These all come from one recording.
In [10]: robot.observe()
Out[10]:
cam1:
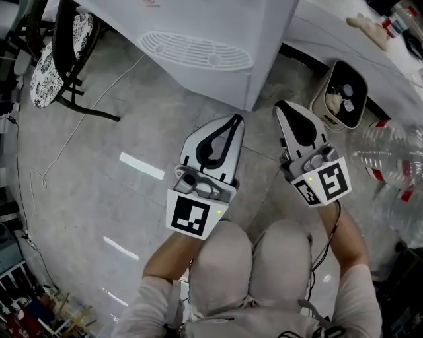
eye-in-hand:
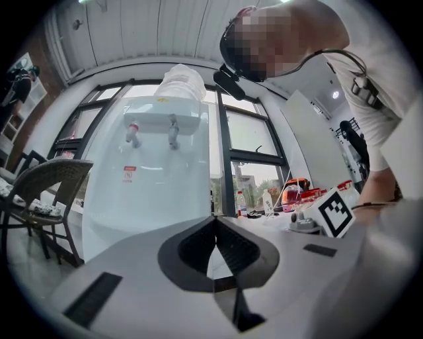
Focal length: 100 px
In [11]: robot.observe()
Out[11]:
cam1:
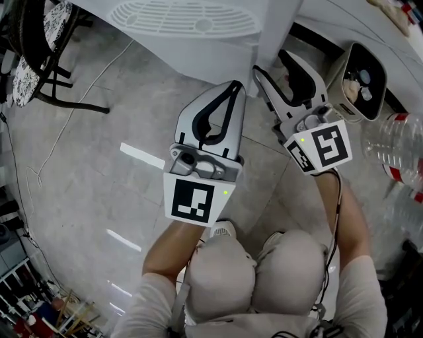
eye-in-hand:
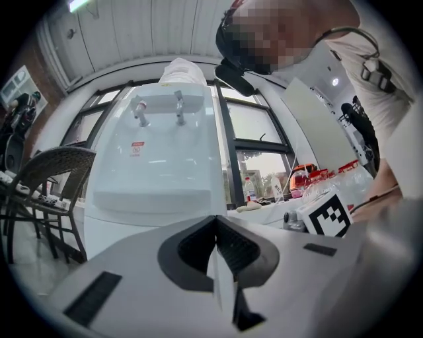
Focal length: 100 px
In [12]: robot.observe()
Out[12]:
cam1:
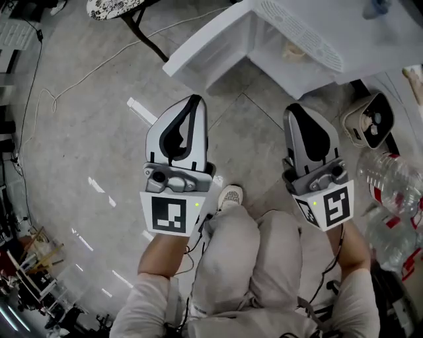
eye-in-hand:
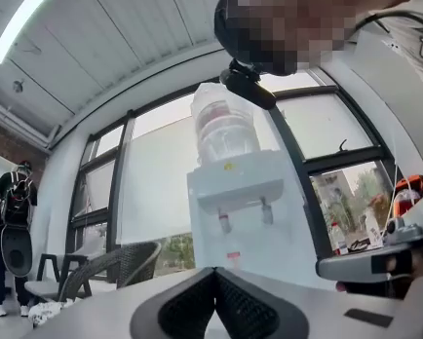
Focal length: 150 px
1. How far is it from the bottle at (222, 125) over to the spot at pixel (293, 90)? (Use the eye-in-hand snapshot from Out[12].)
1.346 metres
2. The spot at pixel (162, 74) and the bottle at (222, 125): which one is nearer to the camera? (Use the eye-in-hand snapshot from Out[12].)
the bottle at (222, 125)
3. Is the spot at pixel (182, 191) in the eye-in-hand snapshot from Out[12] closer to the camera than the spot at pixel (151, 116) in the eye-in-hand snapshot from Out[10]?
no
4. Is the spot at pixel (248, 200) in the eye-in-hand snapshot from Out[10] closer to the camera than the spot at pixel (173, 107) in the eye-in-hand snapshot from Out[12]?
yes
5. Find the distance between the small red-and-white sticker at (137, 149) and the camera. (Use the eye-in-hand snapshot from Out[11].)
0.203 metres
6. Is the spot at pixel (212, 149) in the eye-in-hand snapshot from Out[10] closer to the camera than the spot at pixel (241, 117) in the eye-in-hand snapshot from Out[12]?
no
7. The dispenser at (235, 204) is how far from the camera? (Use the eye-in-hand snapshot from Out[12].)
0.395 metres
